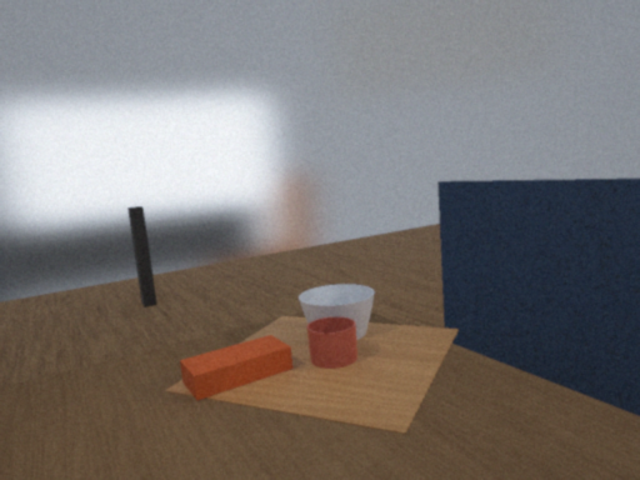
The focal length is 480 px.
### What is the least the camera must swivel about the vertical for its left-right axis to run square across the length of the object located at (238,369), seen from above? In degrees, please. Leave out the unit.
59

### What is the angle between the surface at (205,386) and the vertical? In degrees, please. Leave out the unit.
0

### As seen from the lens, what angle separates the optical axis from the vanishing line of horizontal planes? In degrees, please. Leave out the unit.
9

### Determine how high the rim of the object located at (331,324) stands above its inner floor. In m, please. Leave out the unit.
0.053

